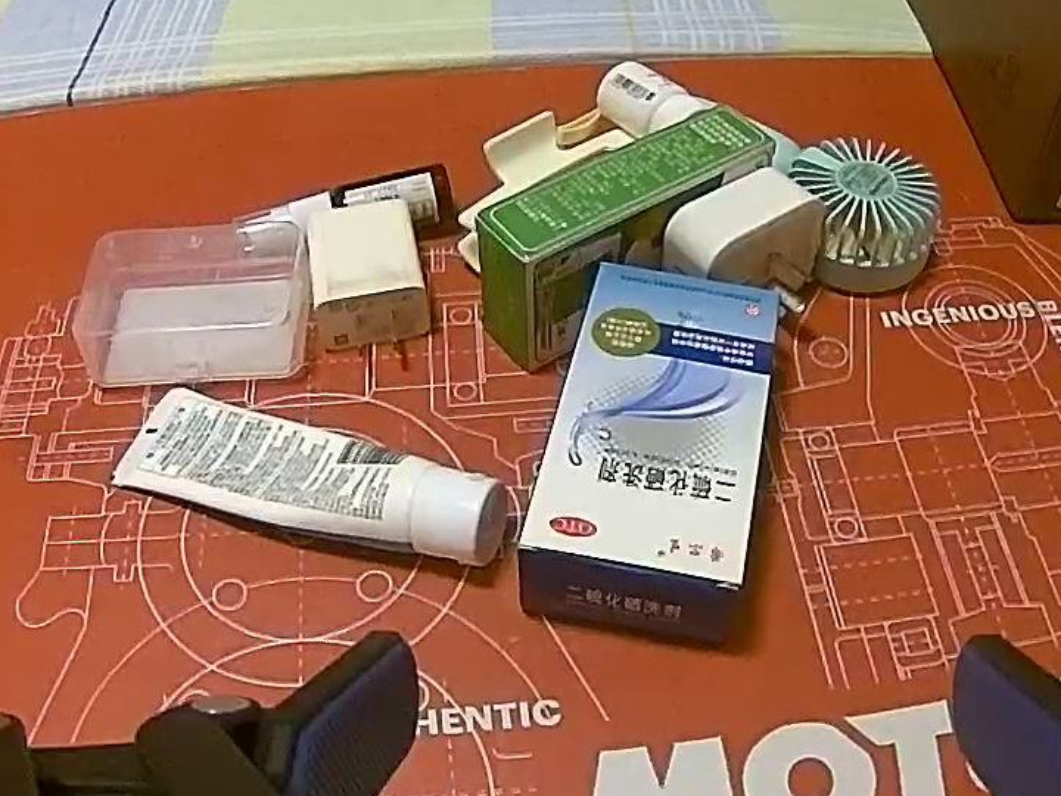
**If a level laser beam moves downward across the image from its top, which of the teal mini fan or the white tube does it cross first?**
the teal mini fan

**If something were placed exactly halfway between the white plug adapter and the white charger, would it appear to the left of the white plug adapter?**
yes

**If the arm reached for the image centre instead of the white plug adapter, which way would it need to shift to reach the white plug adapter, right or left?**
right

**If the robot collected items in top-down order as shown in the photo, which of the white tube or the teal mini fan would be collected later?**
the white tube

**Suppose you trimmed away the left half of the picture. Would most of the white tube remain?**
no

**With the camera turning rightward, would whatever is at the centre of the current view leave the shot later or earlier than the white charger?**
later

